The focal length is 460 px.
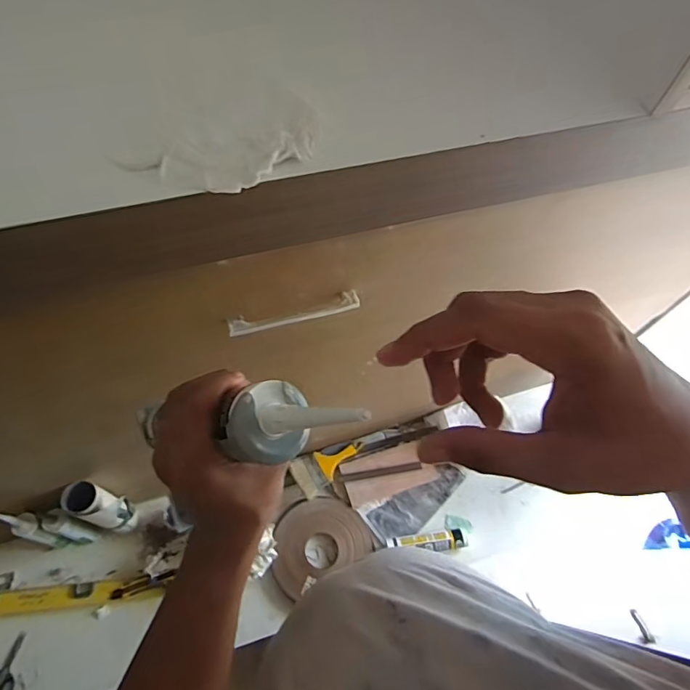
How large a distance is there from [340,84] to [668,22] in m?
0.40

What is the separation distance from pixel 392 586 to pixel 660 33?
576mm

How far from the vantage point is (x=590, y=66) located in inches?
20.24

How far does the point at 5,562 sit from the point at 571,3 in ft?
5.08

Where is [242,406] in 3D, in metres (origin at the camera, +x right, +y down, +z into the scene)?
(-0.060, 0.036, 0.272)

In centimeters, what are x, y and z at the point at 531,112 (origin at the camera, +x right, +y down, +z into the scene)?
(23.5, -29.4, 58.4)

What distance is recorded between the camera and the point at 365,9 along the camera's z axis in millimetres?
621

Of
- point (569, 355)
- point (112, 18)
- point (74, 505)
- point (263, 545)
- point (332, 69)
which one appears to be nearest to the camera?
point (569, 355)

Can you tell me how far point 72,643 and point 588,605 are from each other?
1.33 meters

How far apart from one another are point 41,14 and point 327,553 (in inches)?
45.68

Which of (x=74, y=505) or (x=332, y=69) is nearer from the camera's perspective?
(x=332, y=69)

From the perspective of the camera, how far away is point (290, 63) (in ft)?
2.15

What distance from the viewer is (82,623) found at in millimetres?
1069

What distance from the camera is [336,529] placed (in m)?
1.21

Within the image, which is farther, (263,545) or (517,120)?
(263,545)

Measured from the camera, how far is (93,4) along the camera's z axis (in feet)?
1.77

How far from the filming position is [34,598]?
1.10 metres

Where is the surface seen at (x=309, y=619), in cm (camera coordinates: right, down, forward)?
(-3.2, 24.5, 41.2)

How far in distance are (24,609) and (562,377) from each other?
135.8cm

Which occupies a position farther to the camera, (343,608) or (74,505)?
(74,505)

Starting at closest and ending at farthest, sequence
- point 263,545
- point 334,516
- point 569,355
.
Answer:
1. point 569,355
2. point 263,545
3. point 334,516

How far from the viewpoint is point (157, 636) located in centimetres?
34.7

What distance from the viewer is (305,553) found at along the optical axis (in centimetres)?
118.3
